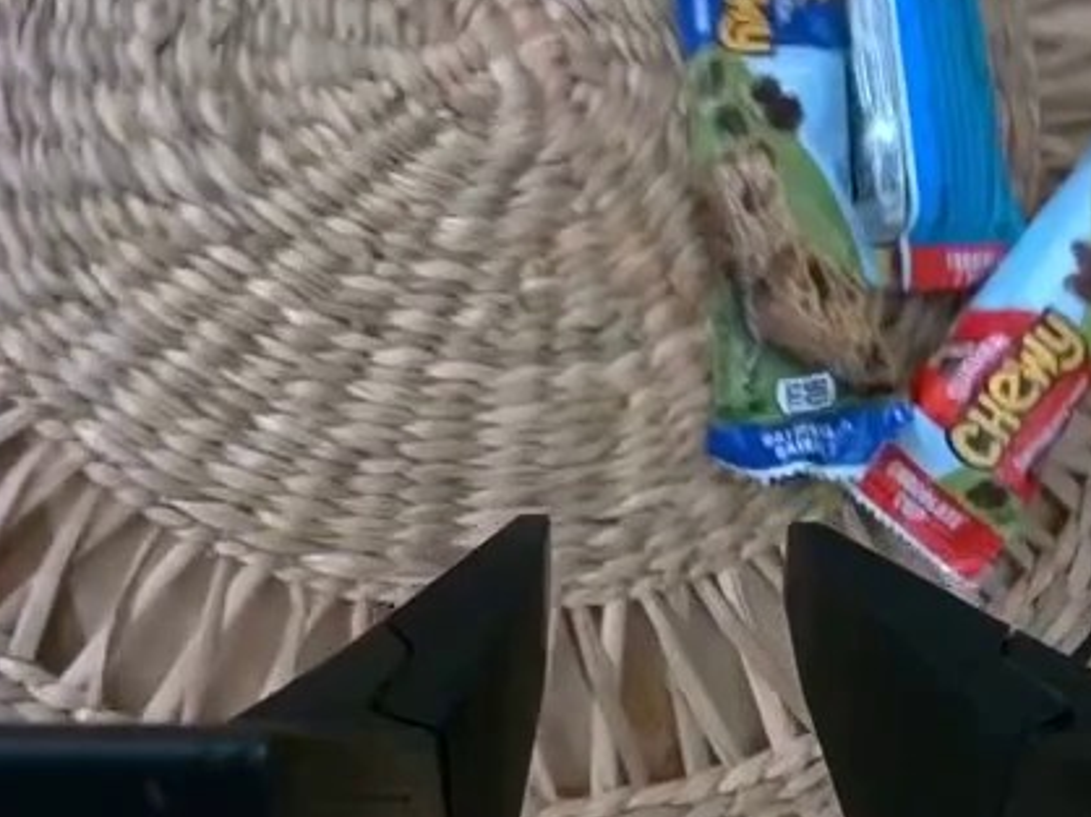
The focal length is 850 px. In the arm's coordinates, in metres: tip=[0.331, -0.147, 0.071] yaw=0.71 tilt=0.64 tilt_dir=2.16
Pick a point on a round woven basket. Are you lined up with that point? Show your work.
Round woven basket: at (241, 275)
Spot straight below the gripper: (632, 599)
Error right in the image: about -0.081 m
Error up in the image: about 0.065 m
Image right, in the arm's axes = (cos(yaw), sin(yaw)) = (cos(0.71), sin(0.71)) = (0.758, 0.652)
Image up, in the arm's axes = (-sin(yaw), cos(yaw)) = (-0.652, 0.758)
Move = error right * image right + error up * image up = -0.081 * (0.758, 0.652) + 0.065 * (-0.652, 0.758) = (-0.104, -0.004) m
New position = tip + move = (0.331, -0.147) + (-0.104, -0.004) = (0.227, -0.151) m
Length of the move = sqrt((-0.104)^2 + (-0.004)^2) = 0.104 m
Lined up (within 0.02 m)? 0.104 >= 0.02, so no
